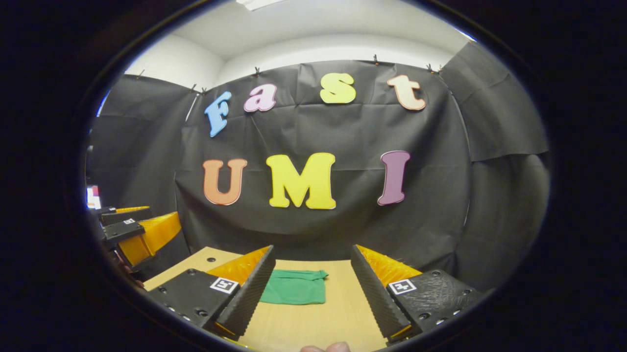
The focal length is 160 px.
more distant: the shirt @ 295,287 or the spot at 350,275: the spot at 350,275
camera-to-spot at 409,137 distance: 672 millimetres
the spot at 337,66 camera depth: 747 millimetres
measured depth of the spot at 299,86: 776 millimetres
3D distance between the shirt @ 295,287 and the spot at 272,212: 445 millimetres
farther object (the spot at 272,212 | the spot at 208,89): the spot at 208,89
the spot at 344,154 distance from lens: 740 millimetres
the spot at 208,89–the spot at 350,275 distance: 1845 millimetres
